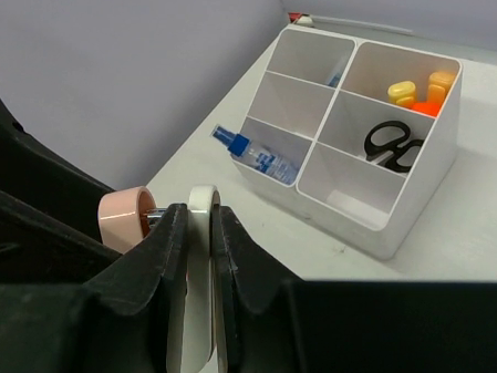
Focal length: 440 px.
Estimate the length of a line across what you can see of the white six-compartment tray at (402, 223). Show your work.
Actual span ~ 21.1 cm
Edge pixels: (263, 75), (444, 175)
Apparent span = sqrt((444 - 263)**2 + (175 - 75)**2) = 207 px
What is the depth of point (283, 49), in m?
0.489
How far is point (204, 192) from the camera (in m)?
0.152
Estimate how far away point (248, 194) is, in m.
0.543
